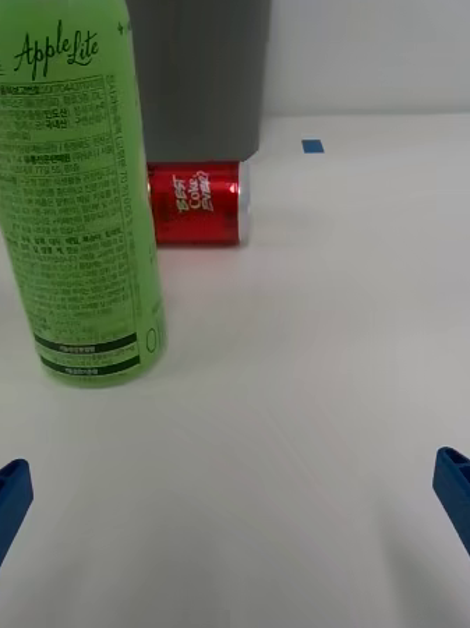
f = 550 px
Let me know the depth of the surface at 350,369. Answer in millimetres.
265 millimetres
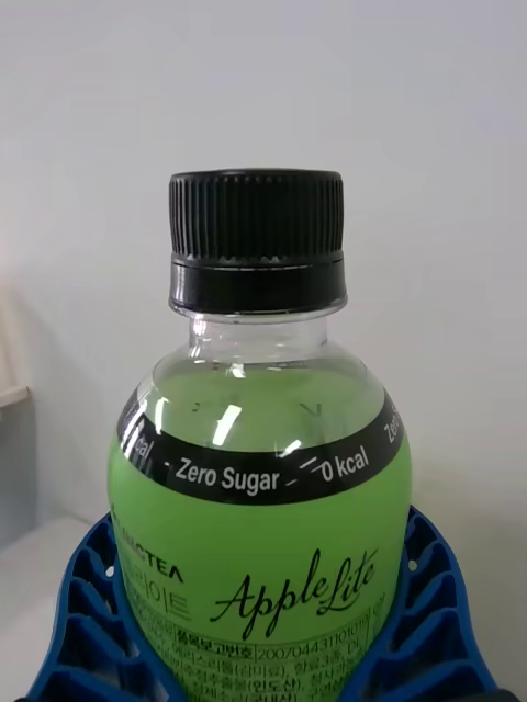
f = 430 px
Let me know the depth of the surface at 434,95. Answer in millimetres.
284 millimetres
